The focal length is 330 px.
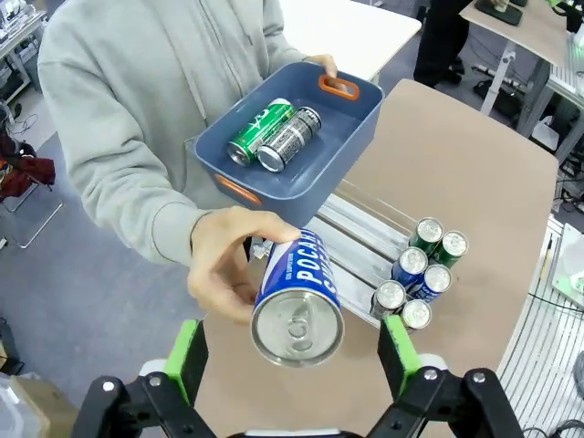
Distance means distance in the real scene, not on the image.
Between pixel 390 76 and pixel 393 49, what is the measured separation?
1.410 metres

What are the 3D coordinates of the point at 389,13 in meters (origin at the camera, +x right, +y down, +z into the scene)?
(0.424, -0.928, 1.218)

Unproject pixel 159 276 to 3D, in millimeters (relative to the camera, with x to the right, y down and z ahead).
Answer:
(-734, 303, 1672)

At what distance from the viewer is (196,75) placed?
498 mm

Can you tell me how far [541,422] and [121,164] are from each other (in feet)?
3.641

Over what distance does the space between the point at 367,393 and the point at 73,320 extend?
176.4cm

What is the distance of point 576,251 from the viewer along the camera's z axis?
0.714 meters

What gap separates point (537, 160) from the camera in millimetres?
805

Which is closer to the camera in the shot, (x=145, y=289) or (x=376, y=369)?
(x=376, y=369)

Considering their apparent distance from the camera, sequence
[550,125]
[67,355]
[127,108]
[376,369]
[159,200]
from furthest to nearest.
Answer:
[550,125], [67,355], [376,369], [127,108], [159,200]

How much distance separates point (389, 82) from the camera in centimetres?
229.4

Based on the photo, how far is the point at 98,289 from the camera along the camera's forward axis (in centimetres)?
165.2

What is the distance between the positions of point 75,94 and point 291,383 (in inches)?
24.89

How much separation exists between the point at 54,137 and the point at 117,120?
9.272 feet

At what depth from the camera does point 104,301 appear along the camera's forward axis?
161.5cm

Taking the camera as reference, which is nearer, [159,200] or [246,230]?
[246,230]

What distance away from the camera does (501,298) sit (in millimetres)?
633

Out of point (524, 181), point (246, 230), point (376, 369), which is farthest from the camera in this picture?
point (524, 181)

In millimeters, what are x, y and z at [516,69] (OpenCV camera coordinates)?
(2137, -1459, 2407)

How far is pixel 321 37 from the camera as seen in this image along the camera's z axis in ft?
3.741

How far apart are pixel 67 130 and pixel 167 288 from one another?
139.0 cm

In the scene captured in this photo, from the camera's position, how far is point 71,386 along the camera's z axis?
4.500 ft

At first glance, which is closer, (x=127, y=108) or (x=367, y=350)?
(x=127, y=108)
